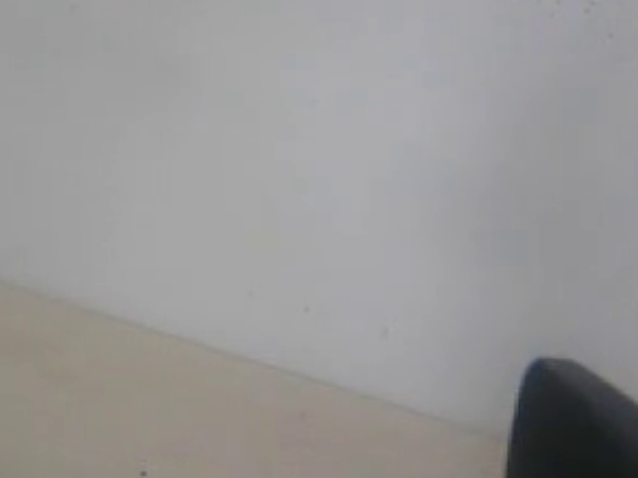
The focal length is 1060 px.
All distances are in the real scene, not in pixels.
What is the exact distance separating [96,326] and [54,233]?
66 millimetres

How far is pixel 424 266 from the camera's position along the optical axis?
2.286 feet

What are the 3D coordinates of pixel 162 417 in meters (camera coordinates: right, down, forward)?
(-0.090, 0.102, 0.613)

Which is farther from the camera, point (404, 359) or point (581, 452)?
point (404, 359)

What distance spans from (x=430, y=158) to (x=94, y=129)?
0.694 feet

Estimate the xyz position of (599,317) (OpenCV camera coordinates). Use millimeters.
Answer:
(180, 50, 713)

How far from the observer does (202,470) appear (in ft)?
1.896

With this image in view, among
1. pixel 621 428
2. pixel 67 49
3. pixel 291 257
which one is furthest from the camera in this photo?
pixel 291 257

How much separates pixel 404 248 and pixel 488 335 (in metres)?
0.083

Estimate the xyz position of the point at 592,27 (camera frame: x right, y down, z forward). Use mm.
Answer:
(162, -126, 647)

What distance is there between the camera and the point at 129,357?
0.662 m

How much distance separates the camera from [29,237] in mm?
681

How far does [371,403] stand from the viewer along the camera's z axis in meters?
0.720

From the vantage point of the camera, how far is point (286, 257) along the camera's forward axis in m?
0.692

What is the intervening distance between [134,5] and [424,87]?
0.184 meters

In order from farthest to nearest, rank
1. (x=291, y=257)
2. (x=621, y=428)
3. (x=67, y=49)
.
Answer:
(x=291, y=257)
(x=67, y=49)
(x=621, y=428)

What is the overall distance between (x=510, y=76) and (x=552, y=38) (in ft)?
0.106

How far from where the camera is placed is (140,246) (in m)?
0.686

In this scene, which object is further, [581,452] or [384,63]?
[384,63]

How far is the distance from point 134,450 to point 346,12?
0.283m

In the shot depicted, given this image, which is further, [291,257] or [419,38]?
[291,257]

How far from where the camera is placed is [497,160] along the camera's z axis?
674 millimetres

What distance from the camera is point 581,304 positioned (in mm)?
710
